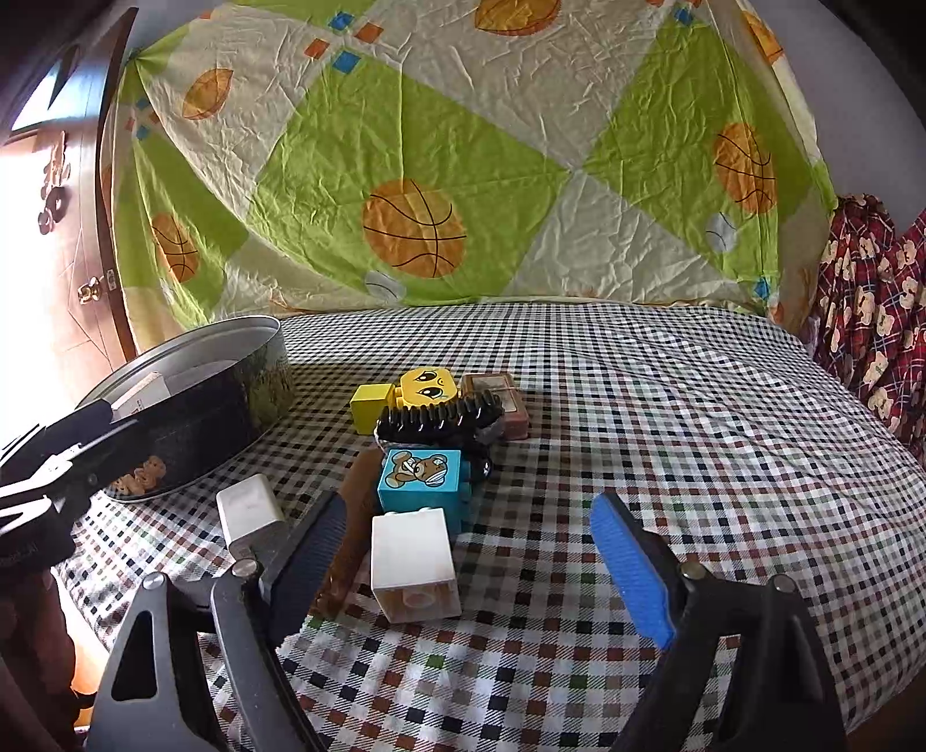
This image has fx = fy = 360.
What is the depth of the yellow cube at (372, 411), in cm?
26.2
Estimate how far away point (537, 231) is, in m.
0.465
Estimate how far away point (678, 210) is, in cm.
41.2
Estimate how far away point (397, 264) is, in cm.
51.0
